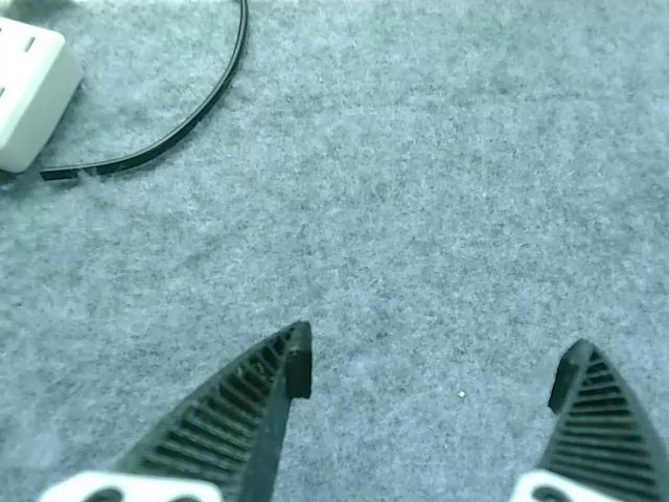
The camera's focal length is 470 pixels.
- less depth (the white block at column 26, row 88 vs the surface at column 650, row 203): white block at column 26, row 88
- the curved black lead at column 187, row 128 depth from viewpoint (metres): 0.176
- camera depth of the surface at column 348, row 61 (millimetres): 200
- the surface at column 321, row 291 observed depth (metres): 0.164
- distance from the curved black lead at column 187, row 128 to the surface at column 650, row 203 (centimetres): 19.0
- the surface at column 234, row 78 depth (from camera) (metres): 0.189
